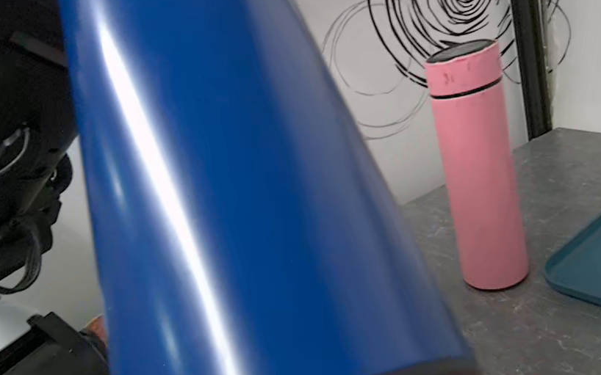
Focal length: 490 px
how far is it pixel <171, 326> to pixel <327, 161>
(1) 1.4 inches
(2) 2.4 inches

1

Which is more close to camera, pixel <189, 337> or pixel <526, 205>?
(1) pixel <189, 337>
(2) pixel <526, 205>

1

How much is the distance from pixel <318, 355> to pixel <156, 330>?
(1) 0.5 inches
(2) 1.1 inches

2

How far from the camera would you say pixel <156, 330> is?
(1) 5.8 inches
(2) 1.5 inches
(3) 0.8 inches
(4) 3.0 inches

4

what depth is pixel <327, 161> at
(1) 3.4 inches
(2) 1.2 inches
(3) 2.4 inches
(4) 1.7 inches

1

Compare pixel <318, 355> with pixel <131, 55>: which one is closer to the camera?
(1) pixel <131, 55>
(2) pixel <318, 355>

2

If you measured straight from pixel <131, 55> to pixel <526, 205> with a ruler, what would you get?
(1) 14.4 inches
(2) 24.1 inches
(3) 67.1 inches
(4) 40.2 inches

2

